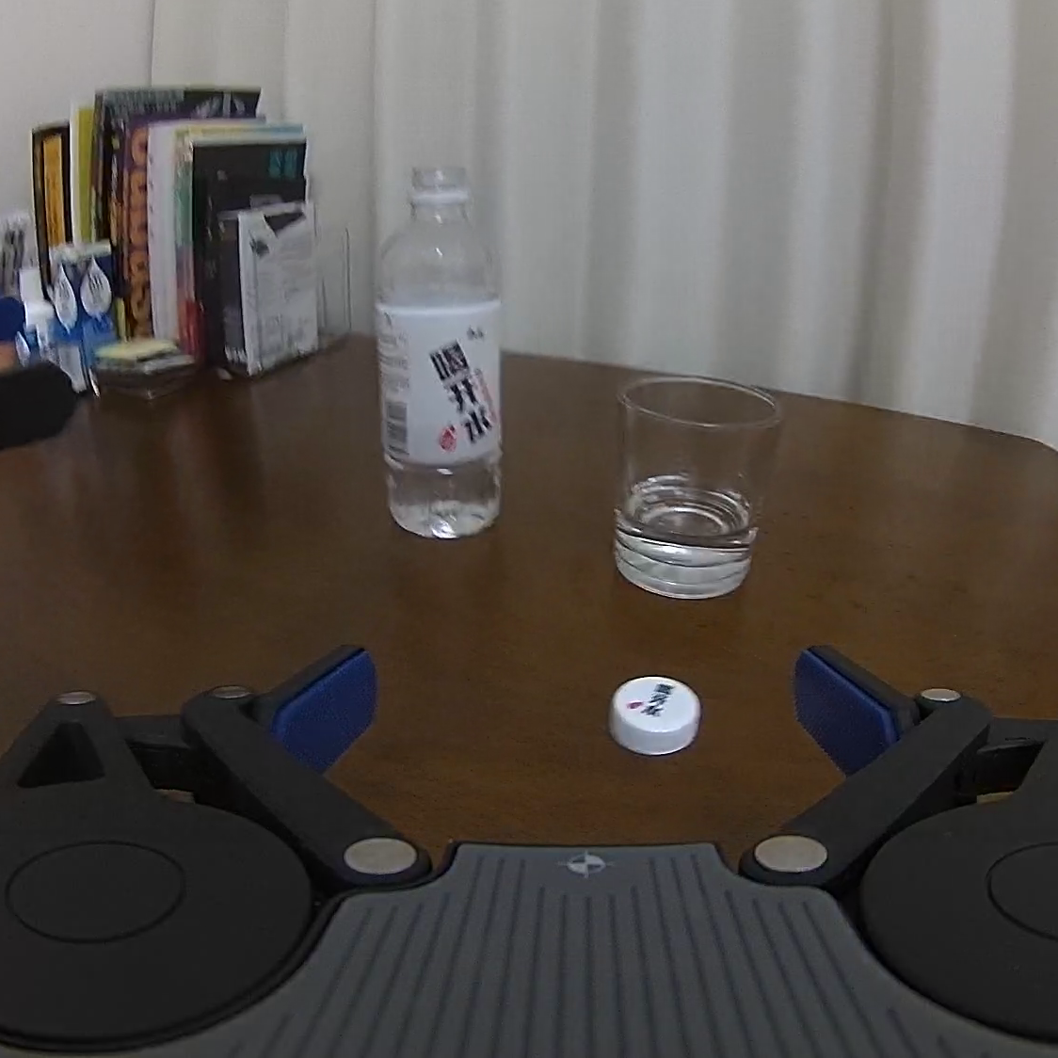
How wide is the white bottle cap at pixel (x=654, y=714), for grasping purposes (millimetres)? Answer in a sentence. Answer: The estimated width of the white bottle cap at pixel (x=654, y=714) is 31 mm.
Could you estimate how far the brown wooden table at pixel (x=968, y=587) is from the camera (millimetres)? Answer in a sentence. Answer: The brown wooden table at pixel (x=968, y=587) sits 322 mm from the camera.
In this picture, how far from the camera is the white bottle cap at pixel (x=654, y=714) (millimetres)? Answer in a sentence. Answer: The camera sees the white bottle cap at pixel (x=654, y=714) at a depth of 225 mm.
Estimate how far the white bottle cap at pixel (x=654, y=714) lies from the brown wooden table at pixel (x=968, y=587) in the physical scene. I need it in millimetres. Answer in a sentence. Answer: distance from the brown wooden table at pixel (x=968, y=587) to the white bottle cap at pixel (x=654, y=714) is roughly 199 mm
